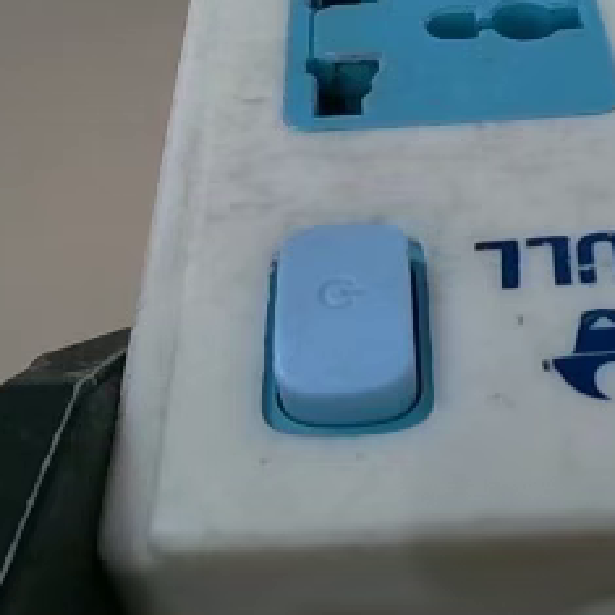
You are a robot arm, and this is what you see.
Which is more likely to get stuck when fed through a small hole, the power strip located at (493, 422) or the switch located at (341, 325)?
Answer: the power strip
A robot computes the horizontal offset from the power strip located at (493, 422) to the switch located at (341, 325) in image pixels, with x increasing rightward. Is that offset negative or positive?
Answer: negative
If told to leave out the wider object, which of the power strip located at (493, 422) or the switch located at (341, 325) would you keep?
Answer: the switch
